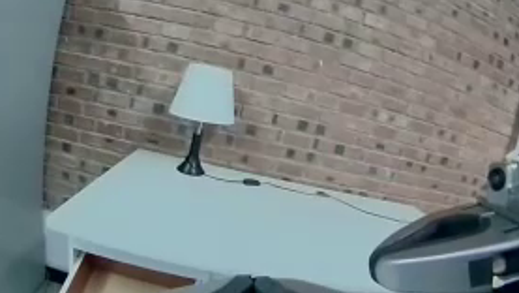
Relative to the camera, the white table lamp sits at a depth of 858 millimetres.
